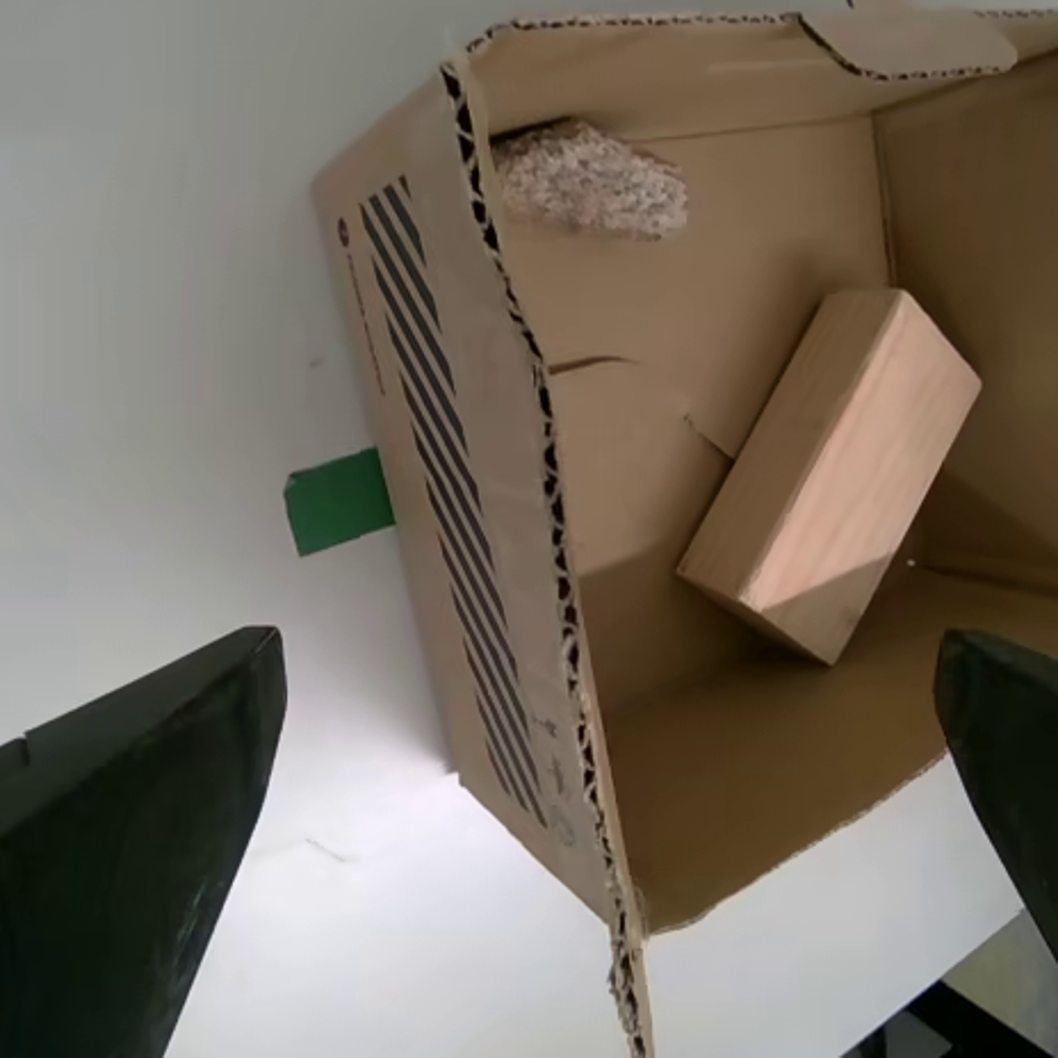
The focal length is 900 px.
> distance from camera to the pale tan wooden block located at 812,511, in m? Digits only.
0.309
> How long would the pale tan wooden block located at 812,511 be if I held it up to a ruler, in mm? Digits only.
125
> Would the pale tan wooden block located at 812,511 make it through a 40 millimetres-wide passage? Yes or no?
No
